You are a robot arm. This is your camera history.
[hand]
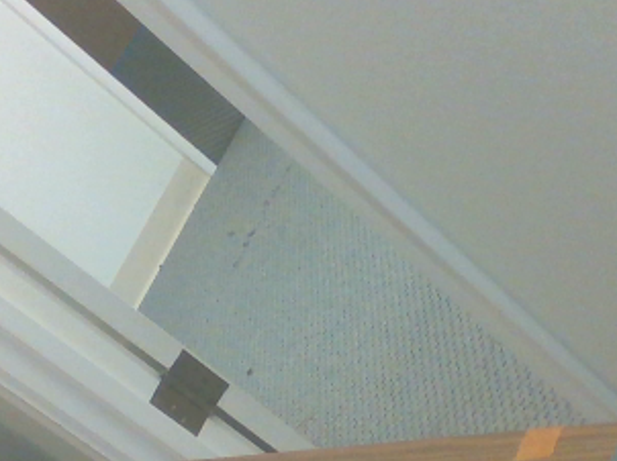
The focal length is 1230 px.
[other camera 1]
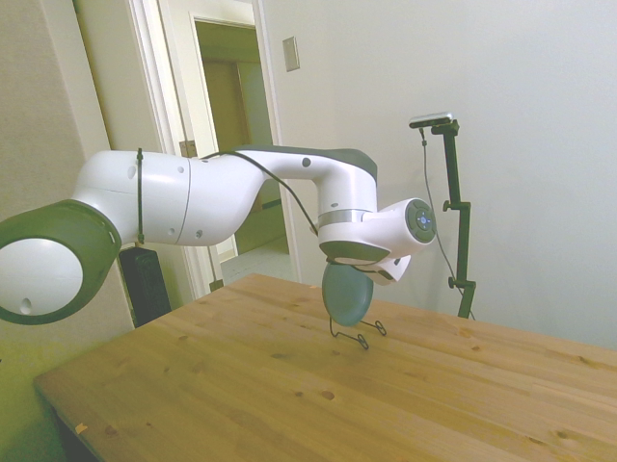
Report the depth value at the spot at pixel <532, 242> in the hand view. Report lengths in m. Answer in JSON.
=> {"result_m": 0.94}
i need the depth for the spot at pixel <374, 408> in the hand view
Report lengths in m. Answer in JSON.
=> {"result_m": 2.07}
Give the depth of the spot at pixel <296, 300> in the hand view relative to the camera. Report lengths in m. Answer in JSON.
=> {"result_m": 2.57}
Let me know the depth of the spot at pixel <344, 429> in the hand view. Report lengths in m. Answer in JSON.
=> {"result_m": 2.11}
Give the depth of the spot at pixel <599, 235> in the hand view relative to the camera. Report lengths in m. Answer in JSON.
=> {"result_m": 0.91}
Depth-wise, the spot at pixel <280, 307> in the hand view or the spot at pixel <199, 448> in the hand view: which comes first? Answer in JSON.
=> {"result": "spot at pixel <199, 448> in the hand view"}
